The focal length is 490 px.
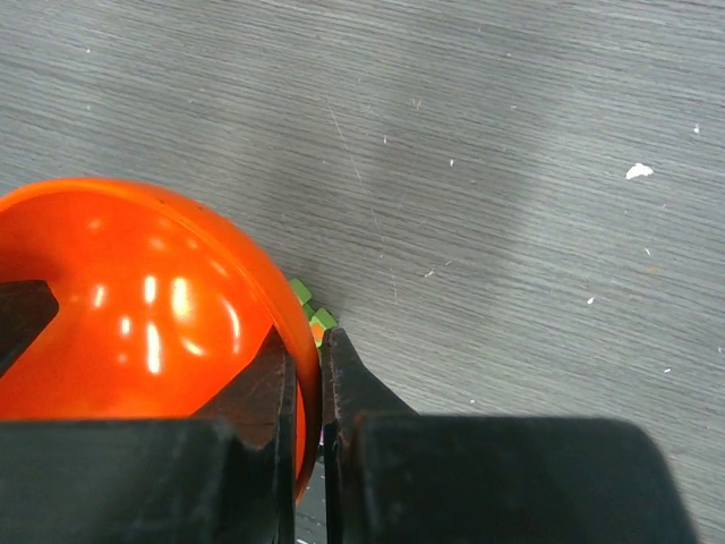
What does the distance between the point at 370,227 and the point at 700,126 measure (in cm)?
15.2

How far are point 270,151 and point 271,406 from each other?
197mm

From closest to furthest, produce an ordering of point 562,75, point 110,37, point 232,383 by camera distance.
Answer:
1. point 232,383
2. point 562,75
3. point 110,37

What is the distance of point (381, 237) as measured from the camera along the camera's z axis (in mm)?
256

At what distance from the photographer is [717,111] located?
224 mm

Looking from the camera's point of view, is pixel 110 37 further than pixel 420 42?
Yes

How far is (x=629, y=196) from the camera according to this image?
23.5 centimetres

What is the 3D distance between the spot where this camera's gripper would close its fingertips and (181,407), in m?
0.049

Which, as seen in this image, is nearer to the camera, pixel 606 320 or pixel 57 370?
pixel 57 370

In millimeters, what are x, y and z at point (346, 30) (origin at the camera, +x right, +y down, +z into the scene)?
(-8, -118, 240)

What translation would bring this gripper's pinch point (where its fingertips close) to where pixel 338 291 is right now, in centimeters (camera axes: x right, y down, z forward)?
(0.2, -0.9, 11.7)

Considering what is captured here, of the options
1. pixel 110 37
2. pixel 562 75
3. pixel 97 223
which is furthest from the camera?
pixel 110 37

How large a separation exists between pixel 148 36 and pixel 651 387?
1.033ft

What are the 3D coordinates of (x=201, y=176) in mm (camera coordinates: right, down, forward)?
(-89, -53, 265)

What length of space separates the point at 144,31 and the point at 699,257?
29.8cm

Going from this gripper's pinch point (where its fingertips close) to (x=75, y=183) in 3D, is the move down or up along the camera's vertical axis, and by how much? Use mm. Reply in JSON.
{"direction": "up", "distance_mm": 41}

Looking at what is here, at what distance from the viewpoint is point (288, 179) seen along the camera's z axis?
25.8cm

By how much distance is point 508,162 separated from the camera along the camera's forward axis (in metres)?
0.240

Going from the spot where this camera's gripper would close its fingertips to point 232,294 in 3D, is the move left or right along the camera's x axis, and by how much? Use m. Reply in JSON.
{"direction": "left", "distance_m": 0.024}

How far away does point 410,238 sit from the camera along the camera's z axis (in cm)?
25.4

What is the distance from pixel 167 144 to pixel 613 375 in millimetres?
263

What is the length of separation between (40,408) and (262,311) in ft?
0.267

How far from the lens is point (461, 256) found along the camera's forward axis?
0.252 metres

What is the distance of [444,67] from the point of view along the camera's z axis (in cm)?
23.7

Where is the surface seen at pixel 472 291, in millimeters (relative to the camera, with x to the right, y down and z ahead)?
(55, 10, 254)

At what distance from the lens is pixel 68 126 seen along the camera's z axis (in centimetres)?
27.2

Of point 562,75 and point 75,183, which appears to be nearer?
point 75,183
